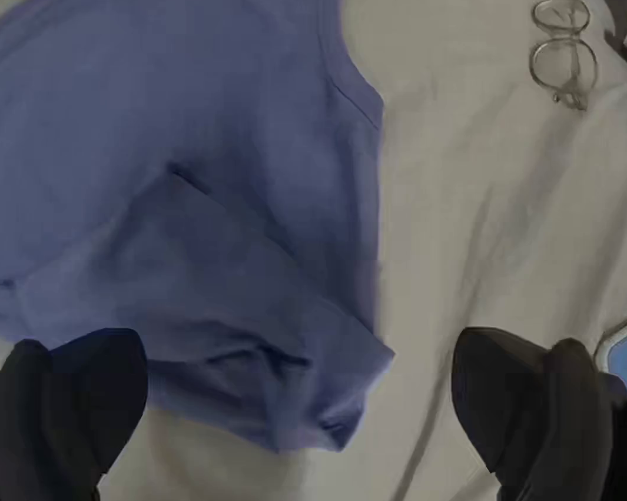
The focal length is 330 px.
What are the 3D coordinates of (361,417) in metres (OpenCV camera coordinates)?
(0.025, 0.087, 0.160)

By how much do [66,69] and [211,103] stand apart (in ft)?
0.613

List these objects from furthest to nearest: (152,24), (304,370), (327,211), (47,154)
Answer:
1. (152,24)
2. (47,154)
3. (327,211)
4. (304,370)

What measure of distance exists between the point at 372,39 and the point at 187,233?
190 mm

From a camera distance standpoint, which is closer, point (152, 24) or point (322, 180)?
point (322, 180)

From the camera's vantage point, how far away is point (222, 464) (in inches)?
6.20

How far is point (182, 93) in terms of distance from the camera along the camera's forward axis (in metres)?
0.208

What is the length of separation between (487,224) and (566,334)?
8.4 centimetres

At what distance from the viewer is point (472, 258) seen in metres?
0.174

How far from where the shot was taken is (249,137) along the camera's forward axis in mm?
196

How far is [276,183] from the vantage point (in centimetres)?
18.8

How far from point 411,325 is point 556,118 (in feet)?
0.602

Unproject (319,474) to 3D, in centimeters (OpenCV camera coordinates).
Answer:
(0.4, 11.9, 15.4)

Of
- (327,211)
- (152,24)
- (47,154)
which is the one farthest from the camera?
(152,24)

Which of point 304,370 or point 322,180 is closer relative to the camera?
point 304,370

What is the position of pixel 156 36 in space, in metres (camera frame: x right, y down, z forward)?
(-0.138, -0.180, 0.226)

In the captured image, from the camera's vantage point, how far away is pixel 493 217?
17.9cm

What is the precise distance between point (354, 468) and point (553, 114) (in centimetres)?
26.2

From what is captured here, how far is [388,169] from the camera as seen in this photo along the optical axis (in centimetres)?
18.8

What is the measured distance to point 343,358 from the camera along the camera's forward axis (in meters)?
0.158

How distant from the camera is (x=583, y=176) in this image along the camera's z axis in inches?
7.07

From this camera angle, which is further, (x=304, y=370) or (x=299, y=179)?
(x=299, y=179)

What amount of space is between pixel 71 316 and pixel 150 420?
0.324ft
